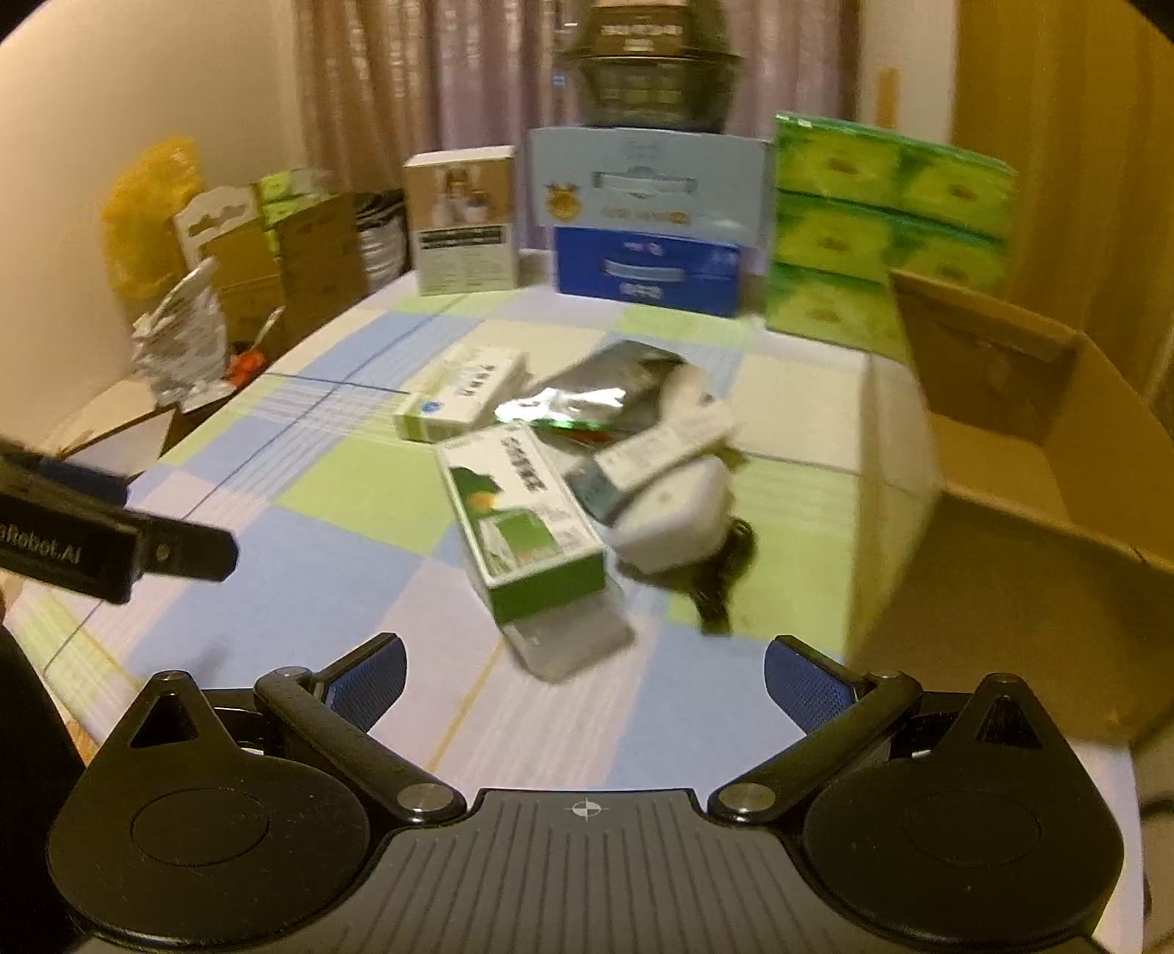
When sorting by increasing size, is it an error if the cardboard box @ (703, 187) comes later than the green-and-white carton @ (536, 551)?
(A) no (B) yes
(A) no

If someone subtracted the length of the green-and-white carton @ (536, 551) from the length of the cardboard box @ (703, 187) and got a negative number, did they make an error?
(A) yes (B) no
(A) yes

